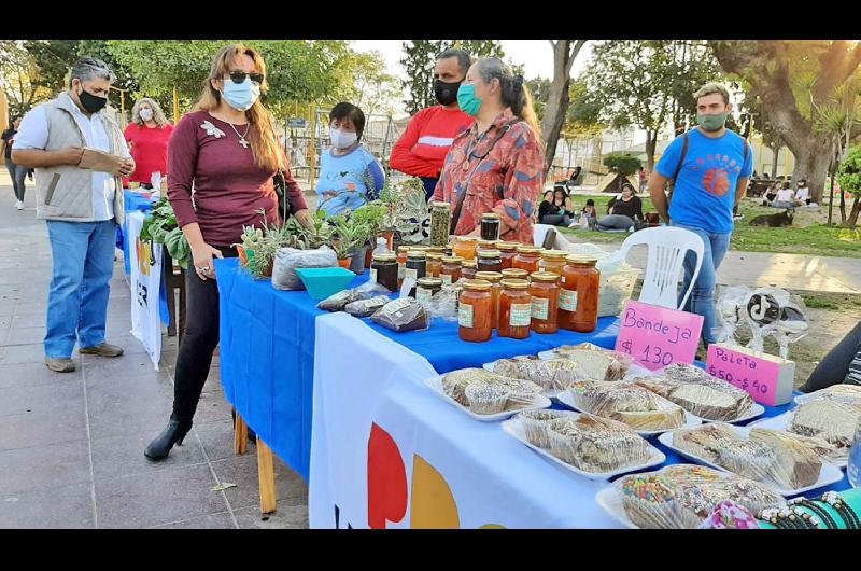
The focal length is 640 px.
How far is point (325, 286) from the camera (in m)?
2.377
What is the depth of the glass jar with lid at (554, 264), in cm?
207.8
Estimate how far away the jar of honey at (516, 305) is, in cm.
193.7
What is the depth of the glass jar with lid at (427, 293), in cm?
214.6
